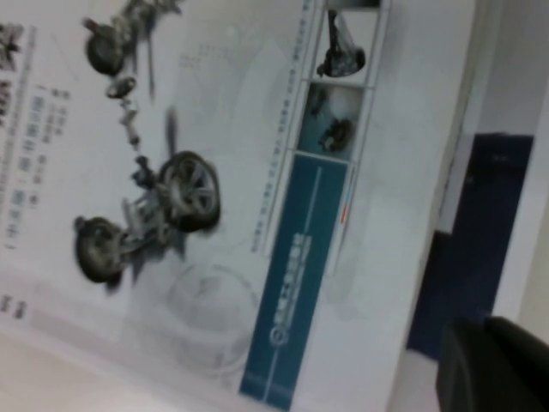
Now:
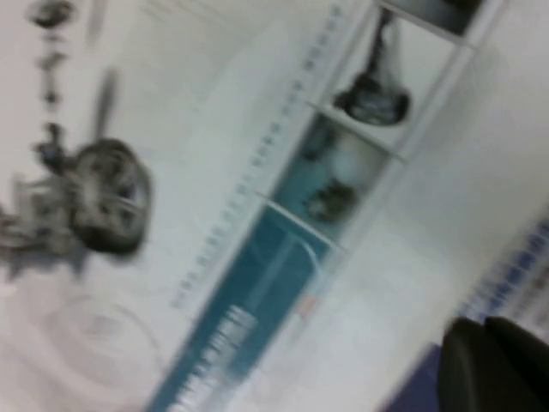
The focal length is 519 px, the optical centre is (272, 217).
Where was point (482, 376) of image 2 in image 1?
on the gripper
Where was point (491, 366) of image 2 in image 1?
on the gripper
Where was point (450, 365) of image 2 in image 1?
on the gripper
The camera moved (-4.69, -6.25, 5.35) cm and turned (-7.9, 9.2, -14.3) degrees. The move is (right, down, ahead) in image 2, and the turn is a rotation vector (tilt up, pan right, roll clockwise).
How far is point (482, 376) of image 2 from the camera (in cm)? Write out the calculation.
Match in image 1: it moves with the camera, so can't triangulate
Depth ≈ 9.0 cm
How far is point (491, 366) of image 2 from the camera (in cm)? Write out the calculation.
Match in image 1: it moves with the camera, so can't triangulate
Depth ≈ 9.2 cm
